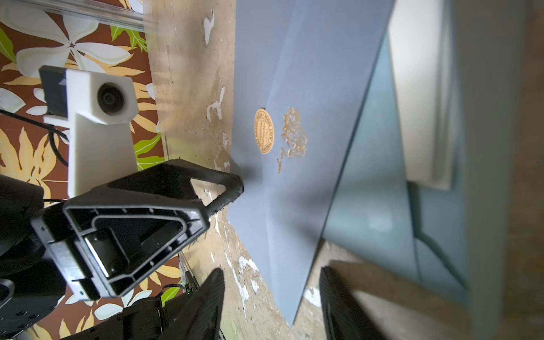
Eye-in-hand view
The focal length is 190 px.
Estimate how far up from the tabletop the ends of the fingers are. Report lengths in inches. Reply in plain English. The fingertips are 0.9 inches off the tabletop.
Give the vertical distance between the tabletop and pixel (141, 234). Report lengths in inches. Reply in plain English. Pixel (141, 234) is 3.0 inches above the tabletop.
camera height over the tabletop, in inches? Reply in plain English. The camera is 2.7 inches above the tabletop.
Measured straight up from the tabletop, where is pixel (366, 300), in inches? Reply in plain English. Measured up from the tabletop, pixel (366, 300) is at 0.0 inches.
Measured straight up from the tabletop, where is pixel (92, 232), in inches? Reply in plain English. Relative to the tabletop, the height of pixel (92, 232) is 3.9 inches.
